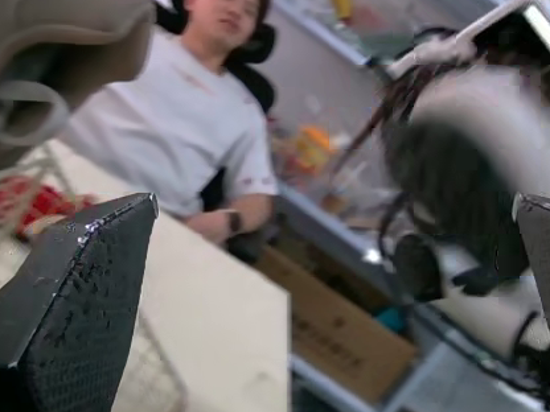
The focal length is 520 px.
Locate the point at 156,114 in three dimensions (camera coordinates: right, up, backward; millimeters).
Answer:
(-259, 203, -1140)

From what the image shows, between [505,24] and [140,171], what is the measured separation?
3.190ft

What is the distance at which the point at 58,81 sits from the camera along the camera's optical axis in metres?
0.216

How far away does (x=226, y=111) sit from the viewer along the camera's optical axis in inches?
48.94

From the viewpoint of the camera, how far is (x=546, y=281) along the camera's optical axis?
0.093 meters

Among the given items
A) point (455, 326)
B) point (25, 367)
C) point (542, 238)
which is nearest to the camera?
point (25, 367)

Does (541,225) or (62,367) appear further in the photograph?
(541,225)

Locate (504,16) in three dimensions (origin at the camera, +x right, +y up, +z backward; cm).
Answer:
(11.7, 9.6, -25.4)

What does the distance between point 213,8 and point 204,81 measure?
0.170 m

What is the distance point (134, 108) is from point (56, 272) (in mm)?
1119

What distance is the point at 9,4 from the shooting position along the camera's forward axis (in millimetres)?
173

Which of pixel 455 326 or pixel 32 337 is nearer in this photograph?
pixel 32 337

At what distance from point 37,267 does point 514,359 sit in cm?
38.9

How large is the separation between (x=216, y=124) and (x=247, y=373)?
744 millimetres

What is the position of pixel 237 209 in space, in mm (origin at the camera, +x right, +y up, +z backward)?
(-86, -6, -1210)

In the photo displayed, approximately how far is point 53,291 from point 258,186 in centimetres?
122.5

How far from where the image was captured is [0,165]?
22.3cm

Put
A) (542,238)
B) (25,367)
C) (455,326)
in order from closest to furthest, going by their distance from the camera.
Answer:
(25,367) < (542,238) < (455,326)

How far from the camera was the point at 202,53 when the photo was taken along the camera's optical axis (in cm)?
122.4

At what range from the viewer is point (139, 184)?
1.142m

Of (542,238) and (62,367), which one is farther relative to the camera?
(542,238)

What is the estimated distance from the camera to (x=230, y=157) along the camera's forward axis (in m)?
1.295

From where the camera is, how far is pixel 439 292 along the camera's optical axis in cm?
37.3
